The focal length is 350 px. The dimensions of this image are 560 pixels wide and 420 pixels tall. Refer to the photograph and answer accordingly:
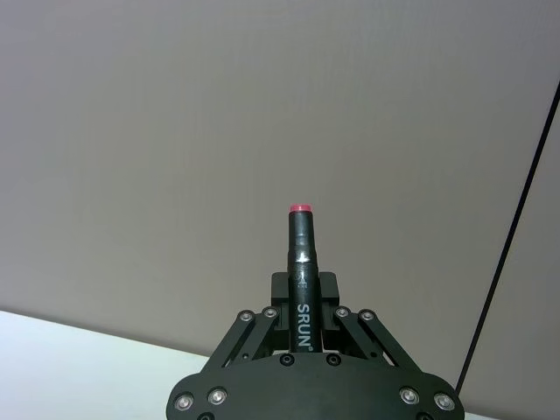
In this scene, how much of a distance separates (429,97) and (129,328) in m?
0.345

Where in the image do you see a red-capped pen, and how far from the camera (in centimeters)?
(302,254), 16.2 centimeters

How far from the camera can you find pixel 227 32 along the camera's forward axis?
0.818 ft

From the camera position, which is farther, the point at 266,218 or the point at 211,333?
the point at 211,333

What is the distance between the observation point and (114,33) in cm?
26.1

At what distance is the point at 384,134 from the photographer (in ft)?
0.832

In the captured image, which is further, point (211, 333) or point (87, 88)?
point (211, 333)

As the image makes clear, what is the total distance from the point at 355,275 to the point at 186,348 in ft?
0.612

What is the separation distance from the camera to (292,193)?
0.278 metres

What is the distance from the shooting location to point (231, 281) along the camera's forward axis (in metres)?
0.312

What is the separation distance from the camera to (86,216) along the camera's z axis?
316 mm

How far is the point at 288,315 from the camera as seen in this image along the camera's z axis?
0.145m

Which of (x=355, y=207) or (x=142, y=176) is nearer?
(x=355, y=207)

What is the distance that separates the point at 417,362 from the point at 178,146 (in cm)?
28.2

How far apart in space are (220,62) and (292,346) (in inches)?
8.21

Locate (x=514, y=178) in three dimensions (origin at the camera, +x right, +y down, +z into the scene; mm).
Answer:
(170, -23, 248)

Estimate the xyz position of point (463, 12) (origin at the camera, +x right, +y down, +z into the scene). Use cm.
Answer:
(11.9, -13.0, 22.4)

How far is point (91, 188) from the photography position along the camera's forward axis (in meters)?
0.306
